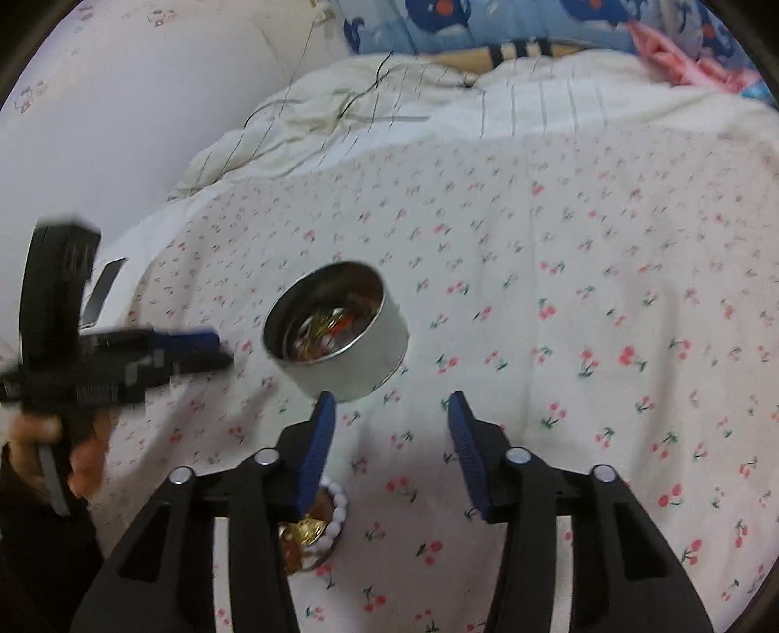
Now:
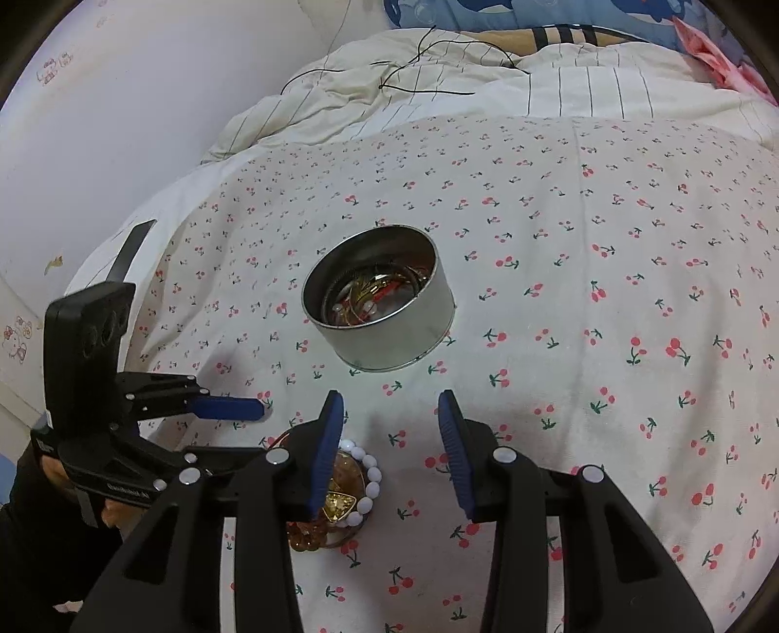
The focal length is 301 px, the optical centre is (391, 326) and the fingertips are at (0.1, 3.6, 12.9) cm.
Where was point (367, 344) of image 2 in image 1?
[326, 377]
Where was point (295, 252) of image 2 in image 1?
[258, 290]
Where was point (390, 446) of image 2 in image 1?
[353, 473]
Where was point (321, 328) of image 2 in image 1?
[282, 366]
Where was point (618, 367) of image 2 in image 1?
[569, 381]
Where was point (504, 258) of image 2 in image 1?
[455, 284]
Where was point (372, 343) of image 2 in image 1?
[331, 376]
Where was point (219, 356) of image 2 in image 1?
[192, 394]
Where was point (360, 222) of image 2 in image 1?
[318, 258]
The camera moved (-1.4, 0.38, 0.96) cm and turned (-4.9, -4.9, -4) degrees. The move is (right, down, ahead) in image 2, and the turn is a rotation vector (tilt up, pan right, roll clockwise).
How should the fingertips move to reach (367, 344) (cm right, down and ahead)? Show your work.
Same point in image 1: (326, 377)
Lens distortion: too large to triangulate
Depth ≈ 17.8 cm
Right of the camera = (x − centre x) × depth / focal length = (367 − 391) × 17.8 / 301 = -1.4 cm
Down from the camera = (y − centre y) × depth / focal length = (344 − 326) × 17.8 / 301 = 1.1 cm
Offset = (right, down, depth) − fingertips = (-1.4, 1.1, 17.8) − (0.1, 3.6, 12.9) = (-1.5, -2.5, 4.9) cm
Between the fingers? no
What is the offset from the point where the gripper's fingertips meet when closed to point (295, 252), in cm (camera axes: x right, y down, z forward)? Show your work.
Same point in image 1: (258, 290)
Lens distortion: small
Corrected for the turn = (258, 290) rotated by (4.9, 4.9, 4) degrees = (290, 257)
Disparity in x = 290 − 295 = -5 px, too small to triangulate
Depth ≈ 32.0 cm
Right of the camera ≈ -10.9 cm
Down from the camera ≈ -8.3 cm
Offset = (right, down, depth) − fingertips = (-10.9, -8.3, 32.0) − (0.1, 3.6, 12.9) = (-11.0, -11.9, 19.1) cm
Between the fingers? no
